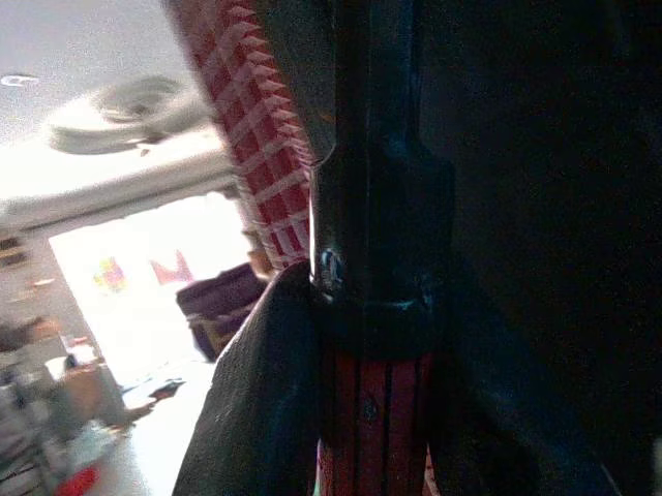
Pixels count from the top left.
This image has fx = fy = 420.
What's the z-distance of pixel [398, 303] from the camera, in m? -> about 0.064 metres
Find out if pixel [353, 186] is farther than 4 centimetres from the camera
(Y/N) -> Y
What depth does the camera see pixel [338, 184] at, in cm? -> about 6.2 centimetres
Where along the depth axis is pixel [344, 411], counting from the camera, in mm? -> about 71 millimetres
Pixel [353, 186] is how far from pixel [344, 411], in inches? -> about 1.5 inches
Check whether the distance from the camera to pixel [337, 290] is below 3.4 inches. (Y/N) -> Y
